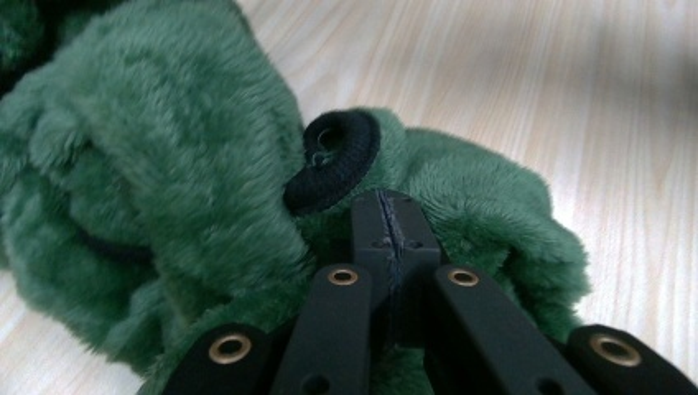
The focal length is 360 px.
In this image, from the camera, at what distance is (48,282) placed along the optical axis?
0.101 meters

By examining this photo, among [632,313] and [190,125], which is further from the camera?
[632,313]

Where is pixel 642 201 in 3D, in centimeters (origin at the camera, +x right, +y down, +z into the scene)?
(14.1, 0.2, 17.1)

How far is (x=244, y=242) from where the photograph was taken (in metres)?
0.093

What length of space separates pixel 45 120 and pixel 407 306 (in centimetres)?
10.6

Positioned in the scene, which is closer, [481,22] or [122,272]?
[122,272]

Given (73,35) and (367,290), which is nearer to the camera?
(367,290)

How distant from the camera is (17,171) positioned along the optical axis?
9.9cm

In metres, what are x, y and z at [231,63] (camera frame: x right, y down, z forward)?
(-0.034, -0.038, 0.102)

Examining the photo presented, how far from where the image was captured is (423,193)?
0.324ft

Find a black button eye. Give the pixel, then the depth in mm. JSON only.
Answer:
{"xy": [335, 160], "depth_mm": 97}

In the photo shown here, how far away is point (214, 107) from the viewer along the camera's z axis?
9.5 cm

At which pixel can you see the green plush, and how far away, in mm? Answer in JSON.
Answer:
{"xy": [167, 204], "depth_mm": 88}

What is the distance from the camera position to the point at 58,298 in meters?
0.102

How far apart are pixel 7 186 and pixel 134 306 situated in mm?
48

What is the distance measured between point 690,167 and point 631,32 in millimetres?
95

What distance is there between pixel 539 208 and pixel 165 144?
0.327 ft

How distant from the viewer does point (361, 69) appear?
0.187 m

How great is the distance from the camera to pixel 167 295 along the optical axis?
86 mm
